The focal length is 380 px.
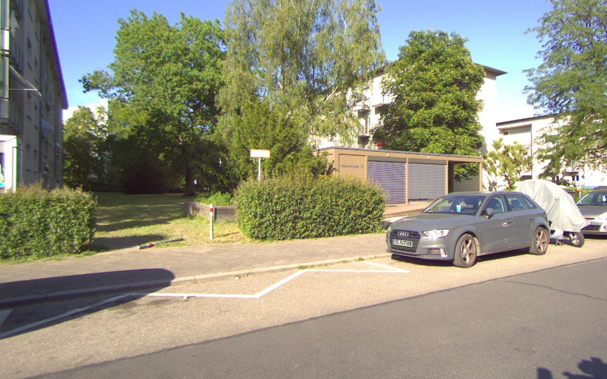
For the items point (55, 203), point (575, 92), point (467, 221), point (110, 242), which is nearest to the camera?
point (467, 221)

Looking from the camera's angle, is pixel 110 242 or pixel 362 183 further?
pixel 362 183

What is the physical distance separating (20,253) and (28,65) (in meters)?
17.9

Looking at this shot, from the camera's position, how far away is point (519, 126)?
220 feet

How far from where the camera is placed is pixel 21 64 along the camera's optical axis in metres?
18.8

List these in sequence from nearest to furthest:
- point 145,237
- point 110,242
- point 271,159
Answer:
point 110,242, point 145,237, point 271,159

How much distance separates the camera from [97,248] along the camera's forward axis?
338 inches

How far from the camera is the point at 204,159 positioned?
1704cm

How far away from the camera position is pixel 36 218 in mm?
7833

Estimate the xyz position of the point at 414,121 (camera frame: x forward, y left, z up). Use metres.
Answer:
(28.58, -8.55, 5.05)

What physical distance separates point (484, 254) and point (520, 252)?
880 mm

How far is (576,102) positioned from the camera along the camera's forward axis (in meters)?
25.0

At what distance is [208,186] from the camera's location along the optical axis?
18.2 metres

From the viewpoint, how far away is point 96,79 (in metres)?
36.0

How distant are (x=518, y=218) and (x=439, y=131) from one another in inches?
813

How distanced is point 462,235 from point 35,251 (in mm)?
8453

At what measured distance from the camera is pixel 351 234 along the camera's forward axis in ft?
36.1

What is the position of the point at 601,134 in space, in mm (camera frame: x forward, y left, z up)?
(27940, -22884, 4089)

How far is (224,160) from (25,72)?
38.1 feet

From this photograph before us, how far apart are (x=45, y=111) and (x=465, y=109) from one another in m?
33.1

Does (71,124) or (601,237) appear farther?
(71,124)

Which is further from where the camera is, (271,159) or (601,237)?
(271,159)

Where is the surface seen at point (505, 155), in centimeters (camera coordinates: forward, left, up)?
(3472, -1901, 310)
